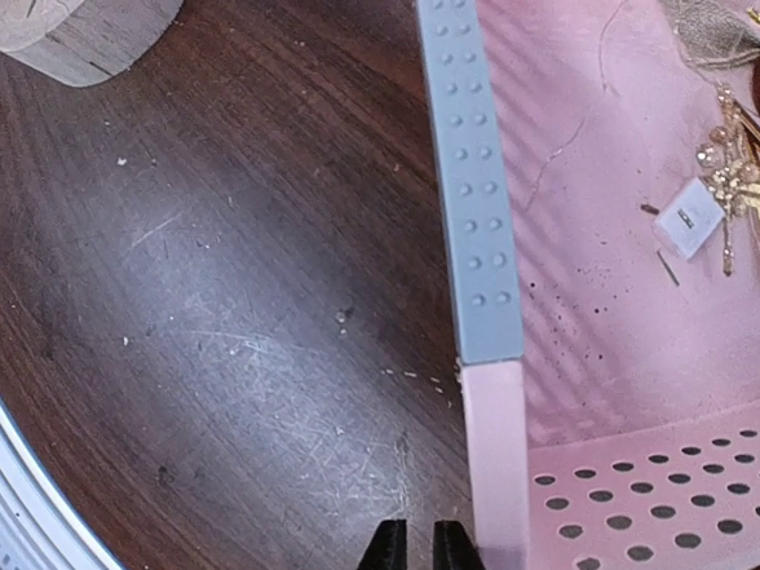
Compared with the fingertips, the pink basket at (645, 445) sits off to the side by 88 mm right.
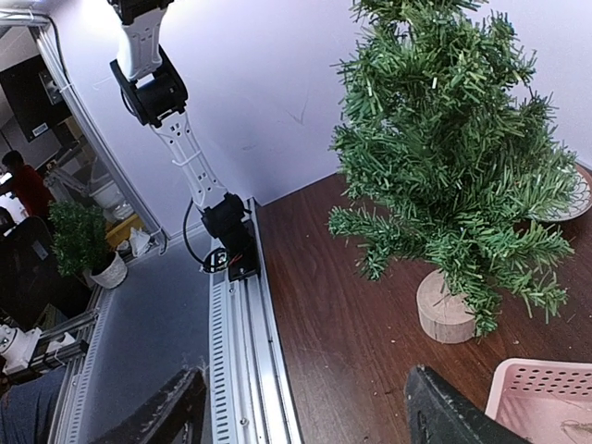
Compared with the fingertips, the tree at (453, 161) sits off to the side by 121 mm right.
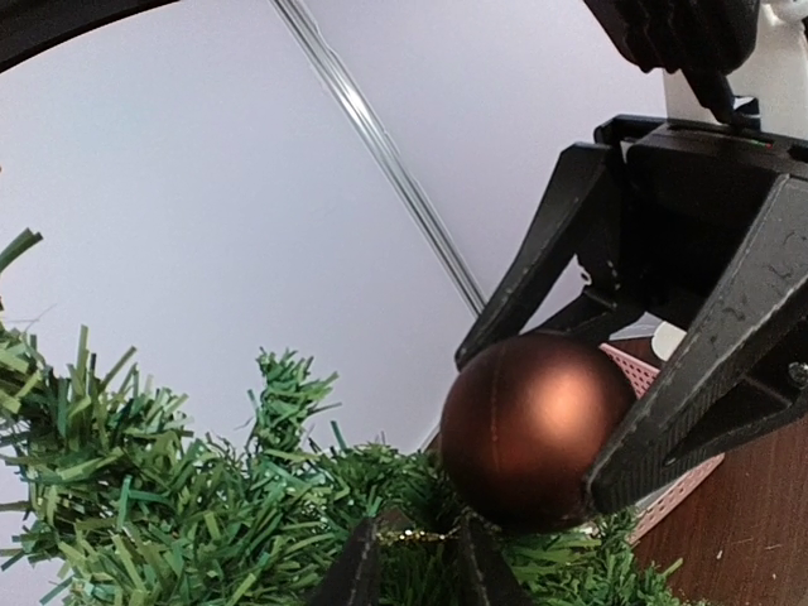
Compared with the fingertips, the brown bauble sits off to the side by 22 mm right.
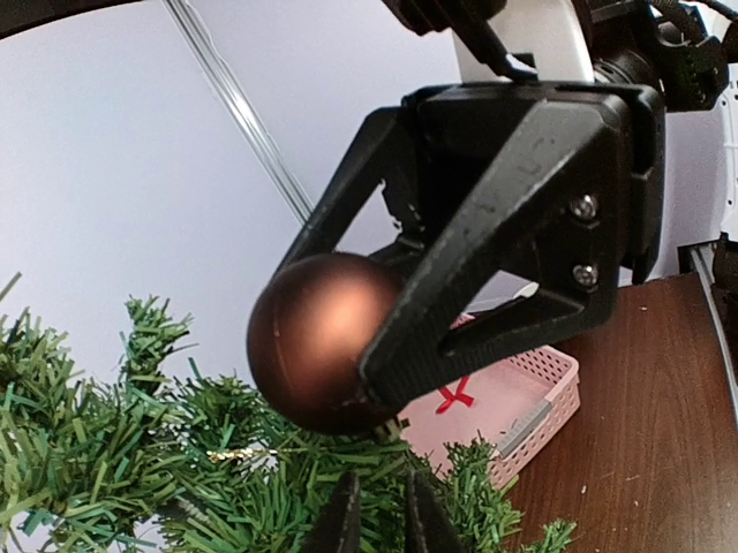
Compared with the fingertips, the brown bauble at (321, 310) sits off to the side by 14 mm left.
